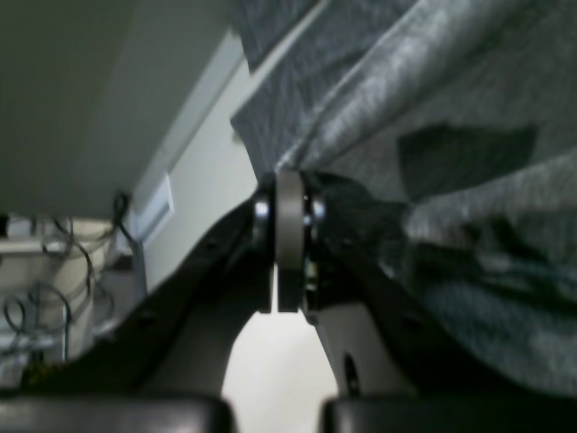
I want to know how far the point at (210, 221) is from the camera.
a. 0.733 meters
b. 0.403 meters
b
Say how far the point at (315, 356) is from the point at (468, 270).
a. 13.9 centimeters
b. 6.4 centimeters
a
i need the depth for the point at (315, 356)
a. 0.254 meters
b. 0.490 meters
a
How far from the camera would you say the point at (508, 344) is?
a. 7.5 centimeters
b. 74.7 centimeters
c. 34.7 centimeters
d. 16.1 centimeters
d
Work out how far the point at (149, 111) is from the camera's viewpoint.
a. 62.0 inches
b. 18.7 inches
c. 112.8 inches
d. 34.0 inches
b
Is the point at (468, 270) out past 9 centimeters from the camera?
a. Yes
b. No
a
